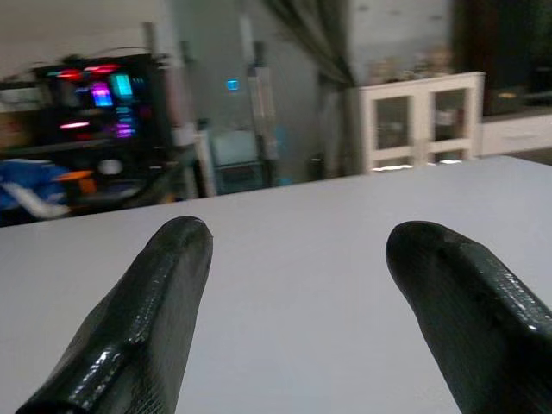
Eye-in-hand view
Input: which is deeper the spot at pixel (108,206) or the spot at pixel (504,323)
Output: The spot at pixel (108,206).
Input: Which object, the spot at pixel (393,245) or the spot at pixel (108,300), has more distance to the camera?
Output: The spot at pixel (393,245).
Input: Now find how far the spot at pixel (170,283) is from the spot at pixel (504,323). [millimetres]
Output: Roughly 63 mm.
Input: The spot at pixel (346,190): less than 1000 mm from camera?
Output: Yes.
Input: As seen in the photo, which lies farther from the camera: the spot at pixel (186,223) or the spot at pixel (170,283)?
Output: The spot at pixel (186,223).
